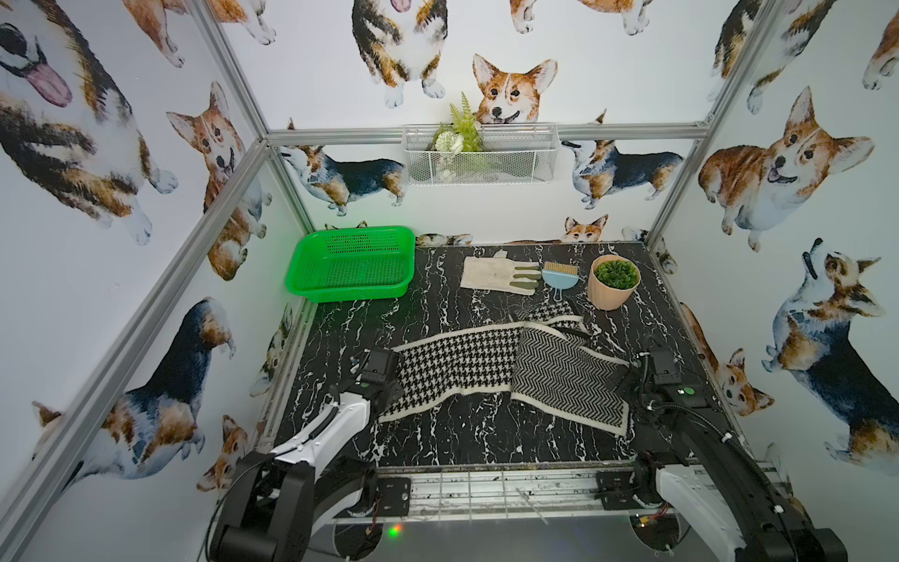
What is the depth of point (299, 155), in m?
1.00
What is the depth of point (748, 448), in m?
0.86
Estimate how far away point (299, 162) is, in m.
1.02
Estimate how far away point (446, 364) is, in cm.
94.6
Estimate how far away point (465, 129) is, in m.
0.83
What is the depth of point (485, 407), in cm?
87.9
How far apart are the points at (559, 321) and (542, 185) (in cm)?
37.8
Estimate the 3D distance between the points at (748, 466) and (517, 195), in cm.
86.3
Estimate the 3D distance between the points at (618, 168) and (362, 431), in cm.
98.9
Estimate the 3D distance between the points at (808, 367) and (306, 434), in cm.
94.7
